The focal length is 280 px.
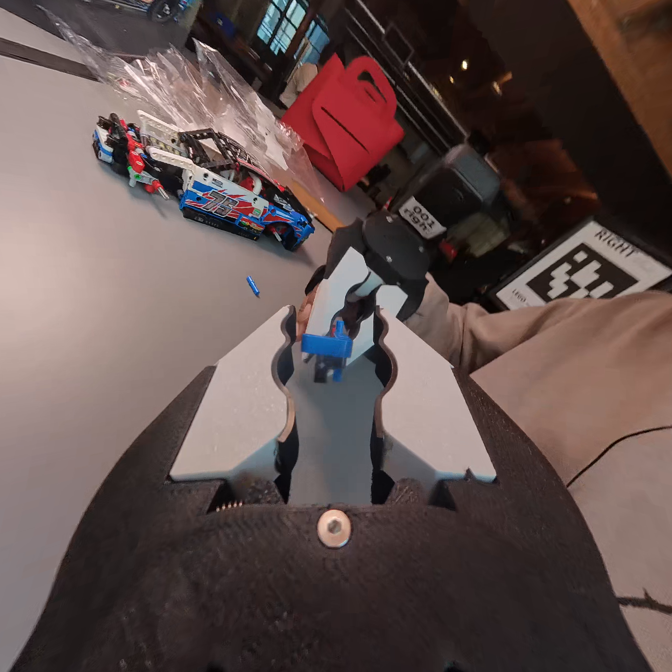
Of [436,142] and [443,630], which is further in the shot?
[436,142]

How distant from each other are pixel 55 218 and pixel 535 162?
6.30 meters

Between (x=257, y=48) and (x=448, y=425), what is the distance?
5274mm

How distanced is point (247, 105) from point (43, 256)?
0.49m

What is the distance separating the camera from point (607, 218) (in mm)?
665

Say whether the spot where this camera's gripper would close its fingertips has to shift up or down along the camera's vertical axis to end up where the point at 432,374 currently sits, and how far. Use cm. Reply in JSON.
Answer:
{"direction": "down", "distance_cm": 2.7}

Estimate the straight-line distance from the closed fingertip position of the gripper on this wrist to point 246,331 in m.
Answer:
0.13

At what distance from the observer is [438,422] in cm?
7.5

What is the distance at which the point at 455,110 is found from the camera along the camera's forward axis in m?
4.69

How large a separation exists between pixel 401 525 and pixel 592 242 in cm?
90.8

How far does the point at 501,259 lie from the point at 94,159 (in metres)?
1.35

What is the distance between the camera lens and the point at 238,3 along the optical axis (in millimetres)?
3313

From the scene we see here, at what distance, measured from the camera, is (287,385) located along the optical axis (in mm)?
242

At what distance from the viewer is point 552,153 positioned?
4205 millimetres

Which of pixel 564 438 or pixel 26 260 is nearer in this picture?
pixel 26 260

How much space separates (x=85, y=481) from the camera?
0.12 m

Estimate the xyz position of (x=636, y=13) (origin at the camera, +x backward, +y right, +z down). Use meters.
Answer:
(-2.447, 2.608, -2.803)

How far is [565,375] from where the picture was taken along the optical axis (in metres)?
0.29

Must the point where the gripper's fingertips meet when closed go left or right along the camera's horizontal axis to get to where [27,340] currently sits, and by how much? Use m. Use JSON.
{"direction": "left", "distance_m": 0.153}

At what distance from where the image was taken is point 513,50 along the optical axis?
2.91 metres

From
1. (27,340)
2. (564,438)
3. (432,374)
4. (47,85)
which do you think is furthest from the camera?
(47,85)

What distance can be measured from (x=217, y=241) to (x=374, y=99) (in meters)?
0.82

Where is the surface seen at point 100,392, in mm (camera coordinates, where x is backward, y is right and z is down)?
(-147, -123, 29)

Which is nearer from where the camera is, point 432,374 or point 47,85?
point 432,374

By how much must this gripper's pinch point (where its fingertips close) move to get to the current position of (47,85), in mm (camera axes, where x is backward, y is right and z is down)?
(-136, -295, -242)

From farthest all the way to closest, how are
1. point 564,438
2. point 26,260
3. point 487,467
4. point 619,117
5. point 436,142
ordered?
1. point 436,142
2. point 619,117
3. point 564,438
4. point 26,260
5. point 487,467

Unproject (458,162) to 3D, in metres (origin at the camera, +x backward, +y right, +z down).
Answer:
(-0.183, 0.080, -0.113)
